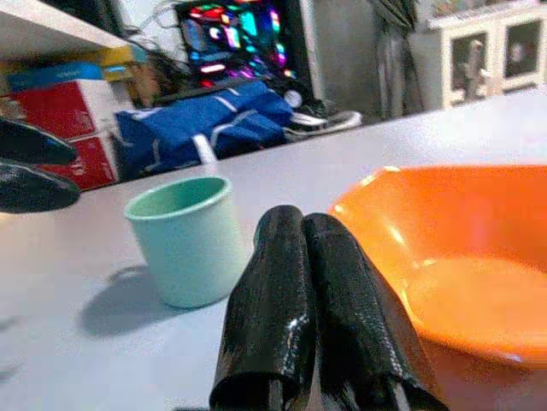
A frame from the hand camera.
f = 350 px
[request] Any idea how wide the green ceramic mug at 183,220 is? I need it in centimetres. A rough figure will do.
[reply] 7 centimetres.
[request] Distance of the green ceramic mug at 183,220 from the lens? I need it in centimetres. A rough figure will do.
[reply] 23 centimetres.
